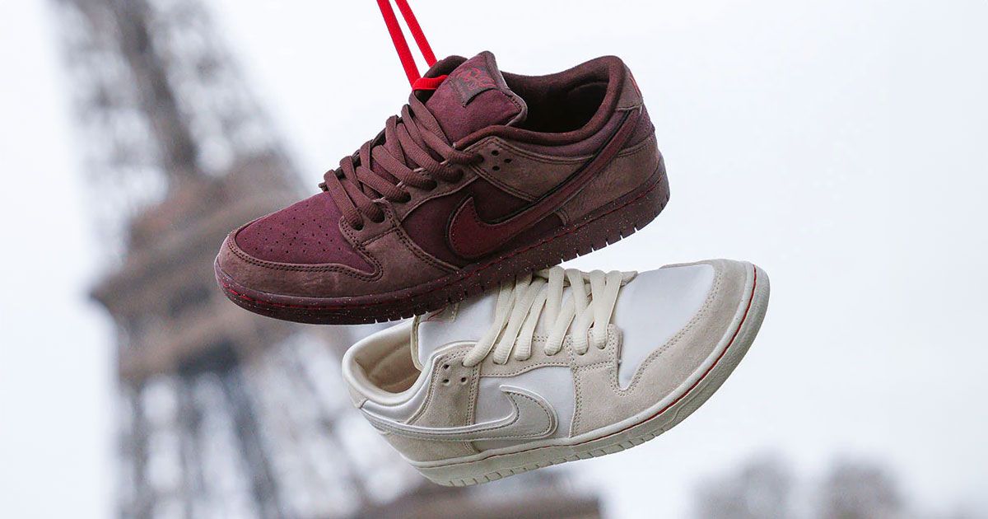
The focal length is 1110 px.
the suede upper at column 449, row 175 - width:
119 millimetres
the nike swoosh logo at column 499, row 429 depth estimate:
740 millimetres
the cream sneaker at column 556, row 367 size along longest axis:
275 millimetres
length estimate for the suede upper at column 449, row 175:
297 millimetres
